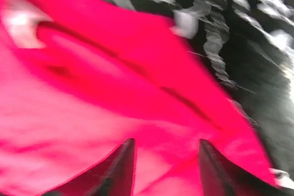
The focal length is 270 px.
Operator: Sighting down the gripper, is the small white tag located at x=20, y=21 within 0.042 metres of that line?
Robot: Nope
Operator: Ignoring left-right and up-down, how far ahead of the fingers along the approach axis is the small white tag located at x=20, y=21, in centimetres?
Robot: Roughly 7.1 centimetres.
